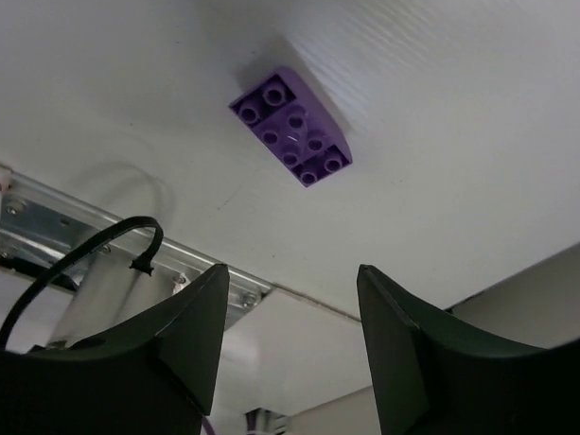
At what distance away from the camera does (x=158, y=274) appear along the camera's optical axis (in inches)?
10.81

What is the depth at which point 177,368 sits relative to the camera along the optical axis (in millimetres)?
85

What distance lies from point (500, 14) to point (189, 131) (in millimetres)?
161

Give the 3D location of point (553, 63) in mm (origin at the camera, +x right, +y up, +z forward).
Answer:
(122, 71, 167)

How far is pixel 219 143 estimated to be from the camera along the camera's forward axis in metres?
0.215

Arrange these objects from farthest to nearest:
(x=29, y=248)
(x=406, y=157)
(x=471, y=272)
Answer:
(x=471, y=272), (x=29, y=248), (x=406, y=157)

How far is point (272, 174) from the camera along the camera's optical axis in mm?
229

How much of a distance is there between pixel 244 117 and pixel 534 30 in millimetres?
134

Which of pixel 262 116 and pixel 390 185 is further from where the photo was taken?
pixel 390 185

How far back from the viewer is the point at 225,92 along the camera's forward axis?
0.629 feet

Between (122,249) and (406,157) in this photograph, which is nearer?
(406,157)

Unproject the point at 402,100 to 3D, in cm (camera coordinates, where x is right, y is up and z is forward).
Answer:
(5.7, 5.9, 18.7)

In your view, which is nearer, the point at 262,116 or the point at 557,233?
the point at 262,116

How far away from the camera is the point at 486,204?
0.232m

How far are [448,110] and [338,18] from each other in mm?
73

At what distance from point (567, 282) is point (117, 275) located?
35.3 centimetres

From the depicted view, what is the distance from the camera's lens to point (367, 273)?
0.129 m

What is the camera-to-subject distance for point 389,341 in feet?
0.325

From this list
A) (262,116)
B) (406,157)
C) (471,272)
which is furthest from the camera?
(471,272)

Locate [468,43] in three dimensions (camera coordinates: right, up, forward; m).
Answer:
(0.080, 0.078, 0.164)

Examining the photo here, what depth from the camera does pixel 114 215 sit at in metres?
0.269

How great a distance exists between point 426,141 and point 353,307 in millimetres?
182

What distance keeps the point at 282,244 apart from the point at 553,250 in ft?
0.639
